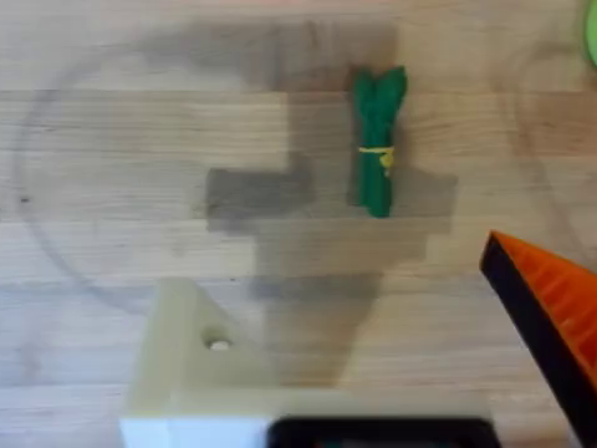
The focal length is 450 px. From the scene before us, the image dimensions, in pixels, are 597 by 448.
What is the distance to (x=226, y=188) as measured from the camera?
1.081 ft

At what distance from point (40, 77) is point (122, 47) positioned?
59 millimetres

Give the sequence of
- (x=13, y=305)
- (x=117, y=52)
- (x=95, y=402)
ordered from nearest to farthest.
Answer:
(x=117, y=52) → (x=13, y=305) → (x=95, y=402)

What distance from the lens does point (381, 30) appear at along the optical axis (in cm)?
31.2

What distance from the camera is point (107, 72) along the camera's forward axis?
0.301 m

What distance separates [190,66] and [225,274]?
15.2 centimetres

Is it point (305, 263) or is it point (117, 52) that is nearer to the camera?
point (117, 52)

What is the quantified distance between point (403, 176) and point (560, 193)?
0.124 metres

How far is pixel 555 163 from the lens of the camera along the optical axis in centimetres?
35.0

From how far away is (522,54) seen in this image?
32.6cm

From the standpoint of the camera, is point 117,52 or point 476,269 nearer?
point 117,52

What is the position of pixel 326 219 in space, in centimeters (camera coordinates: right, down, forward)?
(2.1, -0.3, 34.4)

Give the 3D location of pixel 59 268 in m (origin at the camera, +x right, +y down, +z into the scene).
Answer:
(-0.180, 0.033, 0.332)

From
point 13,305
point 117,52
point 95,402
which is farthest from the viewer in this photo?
point 95,402

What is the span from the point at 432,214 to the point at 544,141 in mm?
96

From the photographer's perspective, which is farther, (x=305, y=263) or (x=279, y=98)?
(x=305, y=263)

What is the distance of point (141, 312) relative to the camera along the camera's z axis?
1.143 ft

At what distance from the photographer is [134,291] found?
34.3cm

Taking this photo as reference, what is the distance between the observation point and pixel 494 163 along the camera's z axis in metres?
0.345

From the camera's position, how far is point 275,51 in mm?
308

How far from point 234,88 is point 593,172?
27.6 centimetres

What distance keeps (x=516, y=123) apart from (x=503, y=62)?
0.147 ft

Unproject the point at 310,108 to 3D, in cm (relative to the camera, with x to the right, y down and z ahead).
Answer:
(0.8, -8.1, 32.1)
